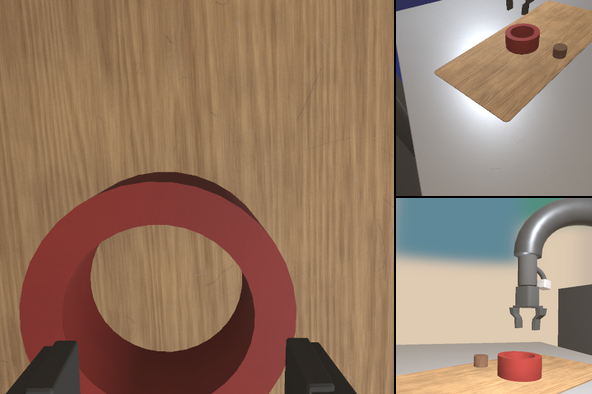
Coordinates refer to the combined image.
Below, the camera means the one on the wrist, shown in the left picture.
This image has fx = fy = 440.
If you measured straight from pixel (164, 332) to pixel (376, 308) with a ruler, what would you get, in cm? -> Close to 10.9 centimetres.
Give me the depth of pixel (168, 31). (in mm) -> Somewhere near 207 millimetres.
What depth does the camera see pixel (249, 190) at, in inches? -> 8.6 inches or so.
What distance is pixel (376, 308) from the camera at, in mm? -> About 226 millimetres from the camera.
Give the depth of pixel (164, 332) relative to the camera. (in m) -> Around 0.227 metres.
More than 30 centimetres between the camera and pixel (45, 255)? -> no
